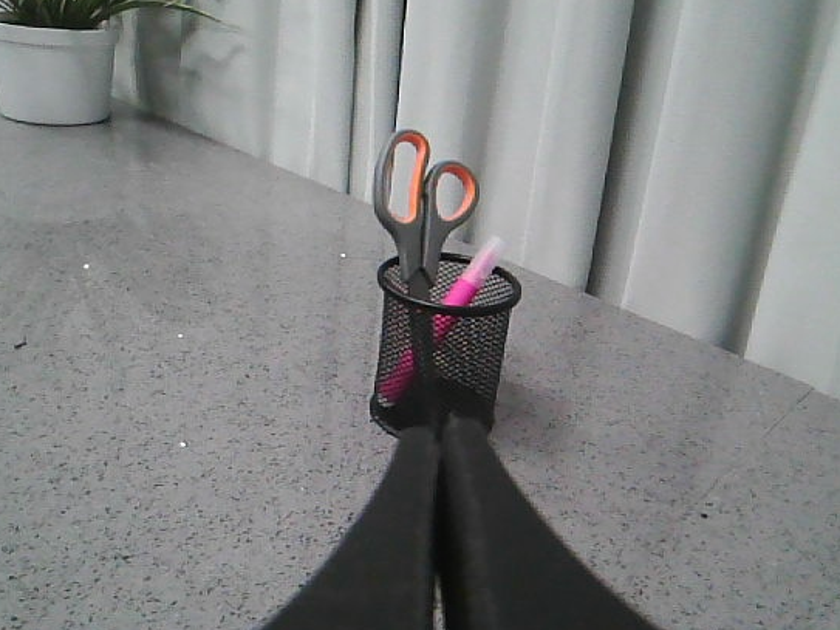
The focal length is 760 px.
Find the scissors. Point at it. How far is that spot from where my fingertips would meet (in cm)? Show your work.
Where the fingertips would meet: at (447, 480), depth ≈ 11.7 cm
Scissors: at (418, 232), depth ≈ 48.1 cm
Ahead = object depth - fingertip depth = 48.1 - 11.7 = 36.4 cm
Right of the fingertips ≈ -1.7 cm
Down from the fingertips ≈ -5.9 cm
Distance = sqrt(ahead^2 + right^2 + down^2) = sqrt(36.4^2 + (-1.7)^2 + (-5.9)^2) = 36.9 cm
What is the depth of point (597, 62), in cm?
66.9
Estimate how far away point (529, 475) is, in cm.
44.5
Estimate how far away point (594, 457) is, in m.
0.473
